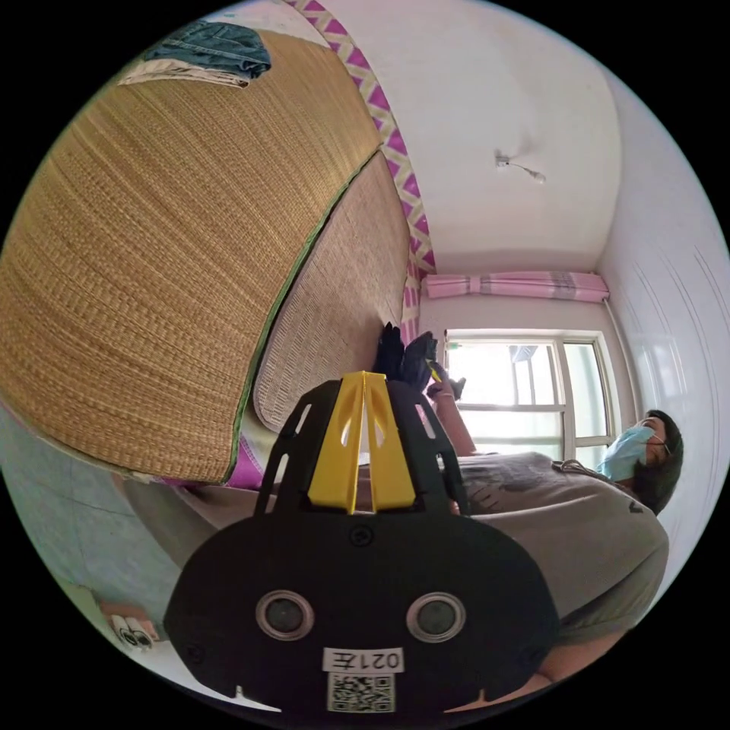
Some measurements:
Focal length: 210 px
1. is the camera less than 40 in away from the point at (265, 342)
Yes.
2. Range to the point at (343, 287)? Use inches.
Approximately 30.4 in.
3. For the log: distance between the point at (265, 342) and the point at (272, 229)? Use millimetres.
That's roughly 277 mm.
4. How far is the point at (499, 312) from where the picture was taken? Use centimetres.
Somewhere near 202.7 cm.
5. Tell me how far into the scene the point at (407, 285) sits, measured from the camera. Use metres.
That's 1.865 m.
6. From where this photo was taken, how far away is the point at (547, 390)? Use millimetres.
Roughly 1736 mm.
